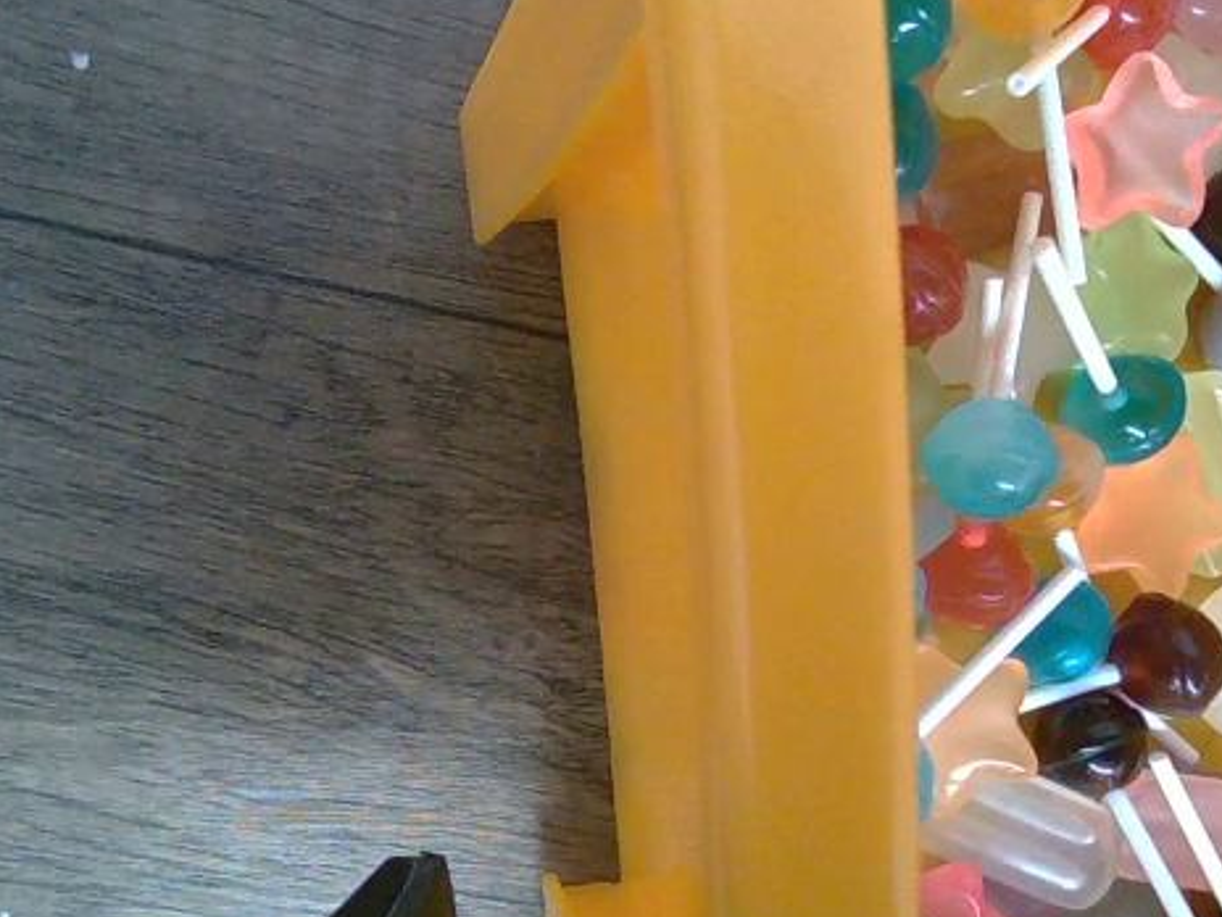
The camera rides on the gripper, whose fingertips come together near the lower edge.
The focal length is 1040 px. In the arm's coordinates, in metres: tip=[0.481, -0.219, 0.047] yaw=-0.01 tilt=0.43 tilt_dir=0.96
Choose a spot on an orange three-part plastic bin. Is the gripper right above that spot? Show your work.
Orange three-part plastic bin: pixel (683, 93)
Spot straight below the gripper: (550, 793)
Offset right in the picture ~ -0.007 m, after correcting for the viewing angle (in raw pixels, the point is right of the landing spot)
Offset up in the picture ~ 0.060 m
Picture right, in the arm's axes = (cos(yaw), sin(yaw)) = (cos(-0.01), sin(-0.01)) = (1.000, -0.010)
Picture up, in the arm's axes = (-sin(yaw), cos(yaw)) = (0.010, 1.000)
Move = offset right * picture right + offset up * picture up = -0.007 * (1.000, -0.010) + 0.060 * (0.010, 1.000) = (-0.006, 0.060) m
New position = tip + move = (0.481, -0.219) + (-0.006, 0.060) = (0.475, -0.159) m
Distance to move = sqrt((-0.006)**2 + 0.060**2) = 0.060 m
Lined up (within 0.02 m)? 0.060 >= 0.02, so no
